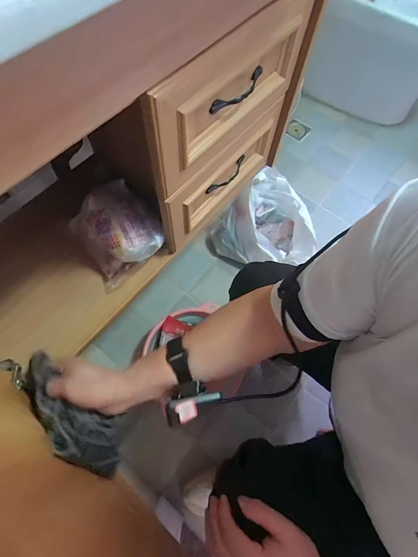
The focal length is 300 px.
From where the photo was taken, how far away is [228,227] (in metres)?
0.95

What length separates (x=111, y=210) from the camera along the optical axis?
555 mm

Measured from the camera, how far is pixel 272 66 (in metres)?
0.52

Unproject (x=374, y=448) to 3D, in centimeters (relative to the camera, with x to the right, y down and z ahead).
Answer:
(16.4, 16.8, 29.8)

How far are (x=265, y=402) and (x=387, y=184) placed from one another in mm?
1027

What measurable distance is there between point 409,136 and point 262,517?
1.50 m

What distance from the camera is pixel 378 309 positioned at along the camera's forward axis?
27.5cm

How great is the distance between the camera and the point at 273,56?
48.8 centimetres

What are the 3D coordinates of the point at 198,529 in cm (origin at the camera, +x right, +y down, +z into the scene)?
(-2.6, 60.7, 72.6)

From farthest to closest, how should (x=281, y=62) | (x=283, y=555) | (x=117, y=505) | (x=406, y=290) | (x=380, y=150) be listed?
1. (x=380, y=150)
2. (x=281, y=62)
3. (x=117, y=505)
4. (x=283, y=555)
5. (x=406, y=290)

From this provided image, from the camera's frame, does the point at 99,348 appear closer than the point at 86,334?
No

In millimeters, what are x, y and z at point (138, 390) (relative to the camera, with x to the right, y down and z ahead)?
(-90, 143, 386)

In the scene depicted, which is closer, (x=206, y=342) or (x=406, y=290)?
(x=406, y=290)

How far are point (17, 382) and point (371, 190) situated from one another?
133.7 cm

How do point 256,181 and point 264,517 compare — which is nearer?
point 264,517

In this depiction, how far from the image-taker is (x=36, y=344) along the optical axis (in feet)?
1.95

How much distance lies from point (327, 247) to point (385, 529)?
0.29 m

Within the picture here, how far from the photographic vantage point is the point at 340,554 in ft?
1.34

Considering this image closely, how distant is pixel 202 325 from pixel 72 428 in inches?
8.32

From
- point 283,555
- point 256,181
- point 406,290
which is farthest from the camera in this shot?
point 256,181

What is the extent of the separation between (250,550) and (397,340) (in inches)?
10.31

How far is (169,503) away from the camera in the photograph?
0.74 m

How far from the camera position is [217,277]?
1.01 meters
